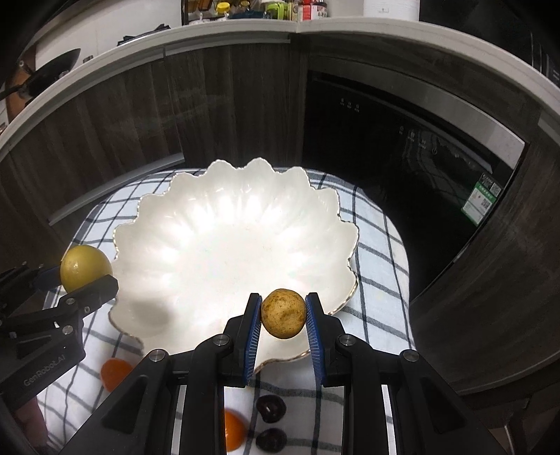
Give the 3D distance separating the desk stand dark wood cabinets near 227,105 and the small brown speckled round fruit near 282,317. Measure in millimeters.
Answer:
roughly 627 mm
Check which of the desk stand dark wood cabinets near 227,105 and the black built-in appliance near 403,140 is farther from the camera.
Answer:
the desk stand dark wood cabinets
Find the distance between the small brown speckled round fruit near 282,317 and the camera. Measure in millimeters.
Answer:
roughly 101 mm
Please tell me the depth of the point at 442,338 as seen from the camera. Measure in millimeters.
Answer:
roughly 376 mm
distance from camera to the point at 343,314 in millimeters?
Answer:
roughly 220 mm
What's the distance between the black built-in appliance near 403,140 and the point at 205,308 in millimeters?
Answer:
roughly 443 mm
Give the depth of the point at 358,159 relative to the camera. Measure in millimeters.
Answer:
roughly 494 mm
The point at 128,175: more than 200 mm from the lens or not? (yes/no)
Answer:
yes
